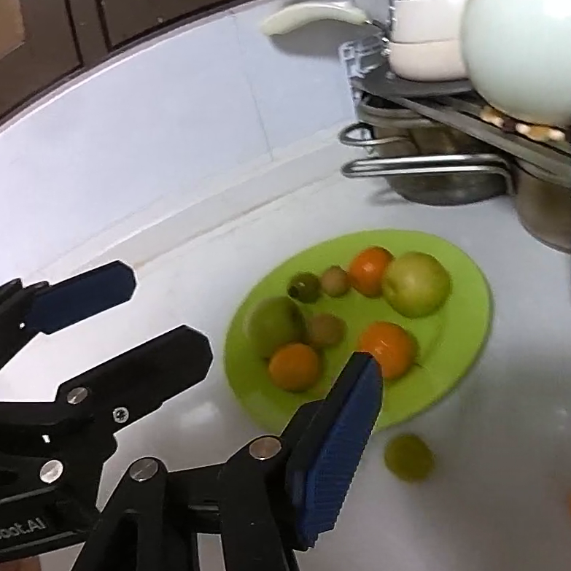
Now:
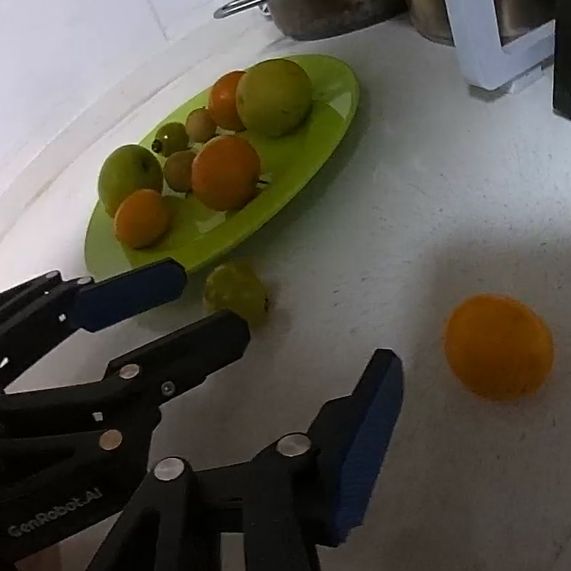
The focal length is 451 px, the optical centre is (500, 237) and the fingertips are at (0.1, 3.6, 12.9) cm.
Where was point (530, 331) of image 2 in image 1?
out of view
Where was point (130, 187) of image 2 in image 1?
[284, 337]
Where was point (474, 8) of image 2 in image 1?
out of view
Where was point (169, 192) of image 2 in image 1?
[315, 346]
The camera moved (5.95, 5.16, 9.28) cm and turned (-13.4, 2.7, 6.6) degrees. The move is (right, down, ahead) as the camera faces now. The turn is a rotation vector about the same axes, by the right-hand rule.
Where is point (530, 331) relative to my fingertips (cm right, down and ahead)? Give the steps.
Same point in image 1: out of view, so can't triangulate
Depth ≈ 12.9 cm
Right of the camera = (x - centre x) × depth / focal length = (530 - 500) × 12.9 / 451 = 0.9 cm
Down from the camera = (y - centre y) × depth / focal length = (331 - 237) × 12.9 / 451 = 2.7 cm
Offset = (right, down, depth) - fingertips = (0.9, 2.7, 12.9) - (0.1, 3.6, 12.9) = (0.8, -0.9, 0.0) cm
If I closed now, would that point be between the fingertips? yes
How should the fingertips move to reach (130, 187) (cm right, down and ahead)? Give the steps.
Same point in image 1: (284, 337)
Lens distortion: too large to triangulate
Depth ≈ 20.6 cm
Right of the camera ≈ -22.8 cm
Down from the camera ≈ -3.0 cm
Offset = (right, down, depth) - fingertips = (-22.8, -3.0, 20.6) - (0.1, 3.6, 12.9) = (-22.9, -6.6, 7.7) cm
If I closed now, would that point be between the fingertips? no
